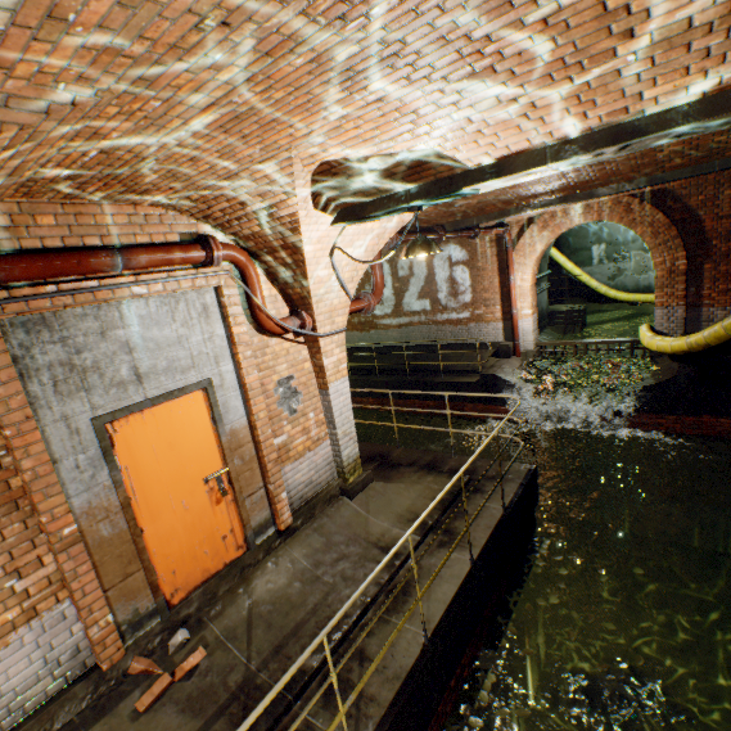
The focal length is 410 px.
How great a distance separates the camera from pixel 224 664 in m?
3.98

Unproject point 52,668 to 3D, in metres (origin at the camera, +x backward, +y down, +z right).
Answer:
(-3.38, 2.62, -2.71)

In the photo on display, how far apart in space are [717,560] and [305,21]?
44.4 ft

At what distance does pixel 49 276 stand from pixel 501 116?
3675 mm

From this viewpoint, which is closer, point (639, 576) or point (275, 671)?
point (275, 671)

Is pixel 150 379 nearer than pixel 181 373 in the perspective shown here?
Yes

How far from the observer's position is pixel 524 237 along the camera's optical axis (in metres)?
12.7

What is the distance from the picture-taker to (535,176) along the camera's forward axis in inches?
149

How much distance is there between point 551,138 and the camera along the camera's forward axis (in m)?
3.20

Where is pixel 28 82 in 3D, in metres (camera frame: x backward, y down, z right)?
(-1.74, -1.19, -1.42)

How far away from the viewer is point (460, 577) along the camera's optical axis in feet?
16.2

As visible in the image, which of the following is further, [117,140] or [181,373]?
[181,373]

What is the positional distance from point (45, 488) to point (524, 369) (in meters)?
12.2

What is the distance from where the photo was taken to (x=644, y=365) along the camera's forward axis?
1149 centimetres

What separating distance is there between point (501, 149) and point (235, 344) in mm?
3300

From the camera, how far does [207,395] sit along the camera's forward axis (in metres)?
4.54

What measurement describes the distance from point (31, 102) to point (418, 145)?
2.40 meters

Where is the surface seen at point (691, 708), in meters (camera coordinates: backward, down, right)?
(-7.60, 6.42, 6.08)

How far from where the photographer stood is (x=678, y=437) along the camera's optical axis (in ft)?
31.9

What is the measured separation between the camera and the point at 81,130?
2322 mm

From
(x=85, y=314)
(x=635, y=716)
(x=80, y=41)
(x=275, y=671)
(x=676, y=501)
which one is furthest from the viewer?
(x=676, y=501)

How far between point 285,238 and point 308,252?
32 cm

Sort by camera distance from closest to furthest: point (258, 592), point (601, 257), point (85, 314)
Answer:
point (85, 314) < point (258, 592) < point (601, 257)
